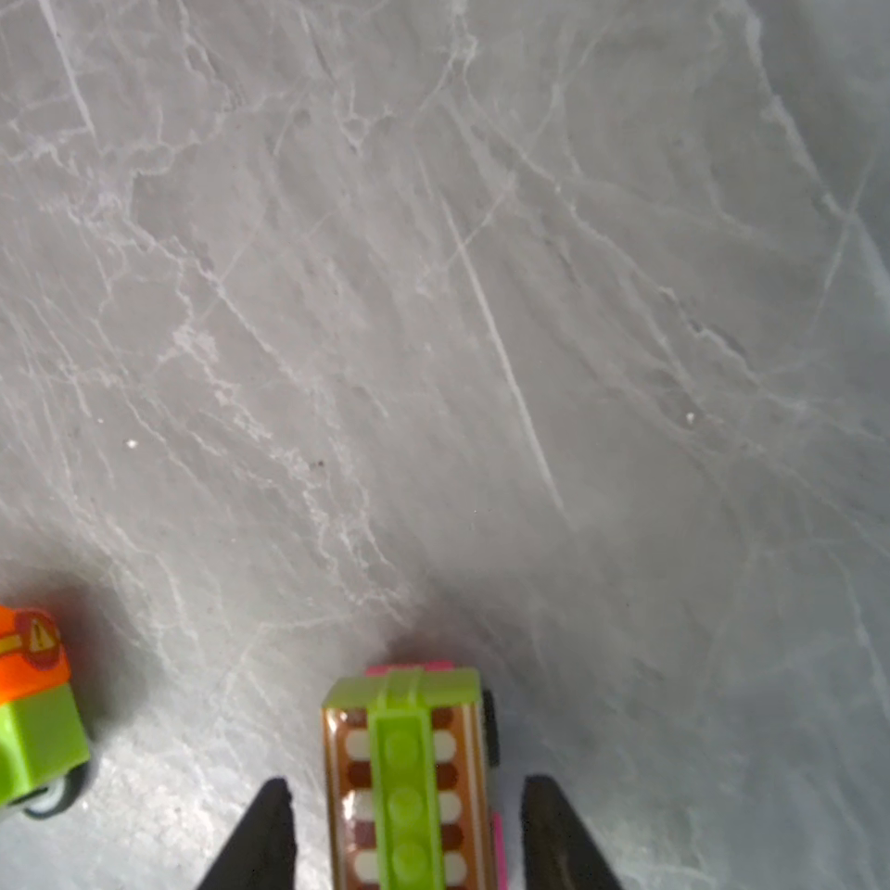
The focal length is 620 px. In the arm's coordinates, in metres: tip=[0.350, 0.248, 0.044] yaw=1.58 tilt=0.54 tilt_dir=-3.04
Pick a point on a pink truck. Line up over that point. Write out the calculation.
Pink truck: at (412, 821)
Spot straight below the gripper: (413, 814)
Error right in the image ≈ 0.000 m
Error up in the image ≈ -0.001 m
Image right, in the arm's axes = (cos(yaw), sin(yaw)) = (cos(1.58), sin(1.58)) = (-0.009, 1.000)
Image up, in the arm's axes = (-sin(yaw), cos(yaw)) = (-1.000, -0.009)
Move = error right * image right + error up * image up = 0.000 * (-0.009, 1.000) + (-0.001) * (-1.000, -0.009) = (0.001, 0.000) m
Goal = tip + move = (0.350, 0.248) + (0.001, 0.000) = (0.351, 0.248) m
Length of the move = sqrt(0.001^2 + 0.000^2) = 0.001 m
Lined up already (within 0.02 m)? 0.001 < 0.02, so yes
